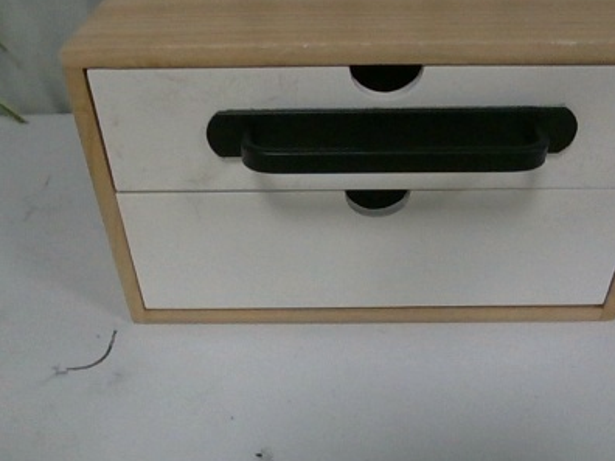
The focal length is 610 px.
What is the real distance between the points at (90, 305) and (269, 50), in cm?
24.2
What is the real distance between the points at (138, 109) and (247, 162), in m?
0.068
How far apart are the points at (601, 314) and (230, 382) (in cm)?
26.2
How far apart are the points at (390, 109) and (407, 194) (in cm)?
6.6
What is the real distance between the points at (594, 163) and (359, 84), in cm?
14.8
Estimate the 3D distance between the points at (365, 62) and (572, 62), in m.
0.108
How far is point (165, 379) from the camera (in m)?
0.404
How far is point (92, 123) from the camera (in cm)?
34.0
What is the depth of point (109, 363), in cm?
41.0
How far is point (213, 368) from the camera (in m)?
0.412
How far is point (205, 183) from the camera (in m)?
0.363
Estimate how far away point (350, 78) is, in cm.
32.8
